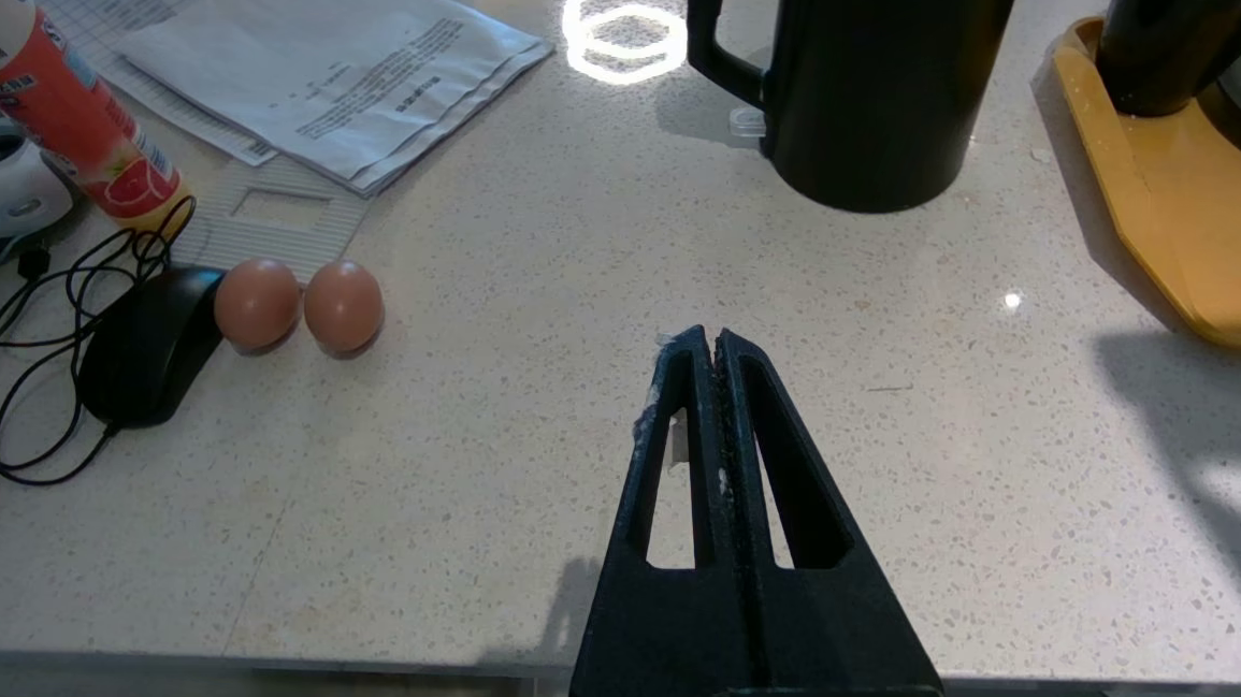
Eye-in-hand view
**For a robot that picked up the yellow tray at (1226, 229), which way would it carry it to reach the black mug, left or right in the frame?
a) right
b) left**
b) left

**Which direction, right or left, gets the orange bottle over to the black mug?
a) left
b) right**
b) right

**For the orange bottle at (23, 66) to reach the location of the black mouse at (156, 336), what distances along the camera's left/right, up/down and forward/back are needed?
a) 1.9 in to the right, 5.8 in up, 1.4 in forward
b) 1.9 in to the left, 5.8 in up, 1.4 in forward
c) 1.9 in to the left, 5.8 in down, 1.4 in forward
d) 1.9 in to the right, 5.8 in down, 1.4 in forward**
d) 1.9 in to the right, 5.8 in down, 1.4 in forward

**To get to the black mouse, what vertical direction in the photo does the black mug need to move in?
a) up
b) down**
b) down

